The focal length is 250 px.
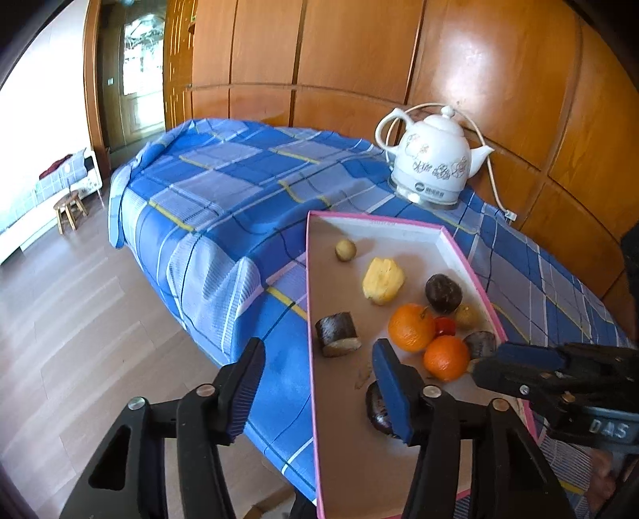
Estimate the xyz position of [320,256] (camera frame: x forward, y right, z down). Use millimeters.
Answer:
(267, 2, -23)

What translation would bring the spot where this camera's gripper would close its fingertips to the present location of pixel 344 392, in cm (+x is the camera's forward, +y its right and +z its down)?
(3.9, 2.0, 5.1)

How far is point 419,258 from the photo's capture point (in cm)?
28.9

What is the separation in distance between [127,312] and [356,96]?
3.586ft

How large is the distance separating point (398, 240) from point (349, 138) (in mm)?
487

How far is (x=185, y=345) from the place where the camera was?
2.345 ft

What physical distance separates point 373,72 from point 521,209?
0.516 m

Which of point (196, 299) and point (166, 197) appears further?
point (166, 197)

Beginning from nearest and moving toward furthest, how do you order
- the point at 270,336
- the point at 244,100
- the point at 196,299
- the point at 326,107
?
1. the point at 270,336
2. the point at 196,299
3. the point at 326,107
4. the point at 244,100

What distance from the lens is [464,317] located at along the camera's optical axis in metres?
0.208

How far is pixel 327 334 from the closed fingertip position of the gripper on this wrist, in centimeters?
4.4

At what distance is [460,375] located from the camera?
6.25 inches

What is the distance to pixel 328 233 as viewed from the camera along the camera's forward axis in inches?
11.63

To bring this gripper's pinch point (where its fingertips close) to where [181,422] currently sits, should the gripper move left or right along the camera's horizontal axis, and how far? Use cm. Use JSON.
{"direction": "left", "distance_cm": 4.1}

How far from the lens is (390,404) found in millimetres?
82

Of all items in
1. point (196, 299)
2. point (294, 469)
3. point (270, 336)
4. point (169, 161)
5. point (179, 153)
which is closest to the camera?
point (294, 469)

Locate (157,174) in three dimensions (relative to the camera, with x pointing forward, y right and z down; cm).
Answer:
(41.7, -35.1, -22.8)

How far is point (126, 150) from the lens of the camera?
8.056 ft

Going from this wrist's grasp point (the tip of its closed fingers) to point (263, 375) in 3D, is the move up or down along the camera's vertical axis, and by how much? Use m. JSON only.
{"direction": "down", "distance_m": 0.047}

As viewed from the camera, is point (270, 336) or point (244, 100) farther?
point (244, 100)

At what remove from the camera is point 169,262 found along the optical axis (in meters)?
0.273

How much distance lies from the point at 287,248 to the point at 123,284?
1.003 meters

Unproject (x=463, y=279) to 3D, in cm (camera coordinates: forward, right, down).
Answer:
(25.3, 17.2, 0.1)

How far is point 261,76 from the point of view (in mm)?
648

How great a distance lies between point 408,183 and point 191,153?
520 millimetres

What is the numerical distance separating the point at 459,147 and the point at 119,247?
0.718 meters

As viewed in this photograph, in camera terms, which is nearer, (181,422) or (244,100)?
(181,422)
